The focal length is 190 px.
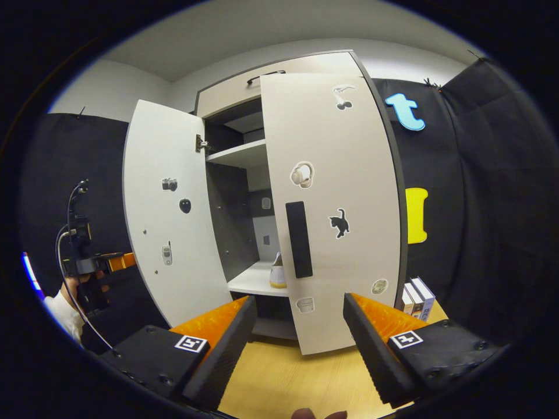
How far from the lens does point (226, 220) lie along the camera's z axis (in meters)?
0.604

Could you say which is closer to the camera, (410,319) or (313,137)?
(410,319)

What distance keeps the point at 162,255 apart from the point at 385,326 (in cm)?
41.2

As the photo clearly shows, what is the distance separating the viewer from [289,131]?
1.138 ft

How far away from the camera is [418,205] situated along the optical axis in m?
0.764

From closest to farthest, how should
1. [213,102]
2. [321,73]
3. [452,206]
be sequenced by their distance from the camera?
[321,73] < [213,102] < [452,206]

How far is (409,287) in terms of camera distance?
48.4 cm

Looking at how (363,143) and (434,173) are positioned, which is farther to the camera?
(434,173)

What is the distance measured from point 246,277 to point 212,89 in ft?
2.421

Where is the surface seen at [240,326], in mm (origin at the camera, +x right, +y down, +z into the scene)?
(-28, 86, 99)

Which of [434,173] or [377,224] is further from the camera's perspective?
[434,173]

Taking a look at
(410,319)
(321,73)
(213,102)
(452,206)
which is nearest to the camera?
(410,319)

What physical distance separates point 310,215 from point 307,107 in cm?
26.0

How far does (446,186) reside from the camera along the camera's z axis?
2.288 feet

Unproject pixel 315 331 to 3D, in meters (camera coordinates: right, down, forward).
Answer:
(0.085, 0.356, 0.380)

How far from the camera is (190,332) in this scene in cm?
7.8

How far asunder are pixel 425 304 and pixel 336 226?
424 mm

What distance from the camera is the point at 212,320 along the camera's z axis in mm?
98

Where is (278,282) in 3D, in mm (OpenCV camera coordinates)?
(-7, 242, 510)

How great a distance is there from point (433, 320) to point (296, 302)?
2.133 feet

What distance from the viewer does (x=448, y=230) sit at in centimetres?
70.5

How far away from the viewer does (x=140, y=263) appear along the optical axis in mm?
278

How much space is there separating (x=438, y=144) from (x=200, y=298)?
1.296 m
